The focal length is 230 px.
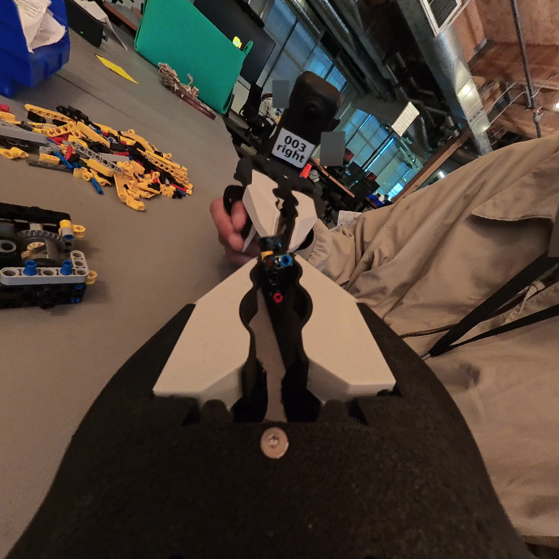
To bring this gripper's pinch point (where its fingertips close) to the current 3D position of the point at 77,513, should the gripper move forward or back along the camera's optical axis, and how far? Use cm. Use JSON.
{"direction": "back", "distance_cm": 11.2}

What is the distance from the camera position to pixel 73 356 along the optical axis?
15.2 cm

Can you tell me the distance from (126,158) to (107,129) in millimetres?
113

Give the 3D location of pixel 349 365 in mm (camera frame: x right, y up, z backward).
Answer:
(21, -26, -71)

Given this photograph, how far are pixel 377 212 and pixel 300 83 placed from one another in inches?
11.63

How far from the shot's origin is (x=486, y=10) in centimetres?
296.2

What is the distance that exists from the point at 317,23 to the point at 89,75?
21.627 feet

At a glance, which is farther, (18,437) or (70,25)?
(70,25)

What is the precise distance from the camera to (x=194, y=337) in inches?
3.13

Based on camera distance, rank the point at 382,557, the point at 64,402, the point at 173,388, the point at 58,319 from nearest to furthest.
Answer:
the point at 382,557
the point at 173,388
the point at 64,402
the point at 58,319

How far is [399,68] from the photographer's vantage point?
14.532ft

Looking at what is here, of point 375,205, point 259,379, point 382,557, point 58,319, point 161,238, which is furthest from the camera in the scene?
point 375,205

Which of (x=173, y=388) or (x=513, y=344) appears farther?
(x=513, y=344)

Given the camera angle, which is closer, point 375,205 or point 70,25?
point 70,25

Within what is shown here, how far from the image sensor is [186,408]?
0.059 meters

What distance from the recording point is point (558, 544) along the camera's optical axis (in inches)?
6.74

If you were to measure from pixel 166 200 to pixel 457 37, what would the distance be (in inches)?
184.30

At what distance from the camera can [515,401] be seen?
0.687 ft

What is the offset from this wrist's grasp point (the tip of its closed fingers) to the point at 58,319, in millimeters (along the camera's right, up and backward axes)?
(-152, -42, -8)

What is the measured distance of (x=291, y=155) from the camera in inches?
10.00

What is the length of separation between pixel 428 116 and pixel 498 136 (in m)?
1.284

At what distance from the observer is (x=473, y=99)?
11.506 ft

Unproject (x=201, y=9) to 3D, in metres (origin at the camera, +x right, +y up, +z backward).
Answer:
(-1.390, 4.814, -4.186)

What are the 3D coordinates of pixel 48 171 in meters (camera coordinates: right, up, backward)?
(-0.242, 0.113, -0.245)

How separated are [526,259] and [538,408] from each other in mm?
158

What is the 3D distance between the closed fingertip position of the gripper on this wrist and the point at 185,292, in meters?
0.139

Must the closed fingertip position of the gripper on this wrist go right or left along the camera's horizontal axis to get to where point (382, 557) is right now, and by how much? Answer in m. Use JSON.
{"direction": "right", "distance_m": 0.016}
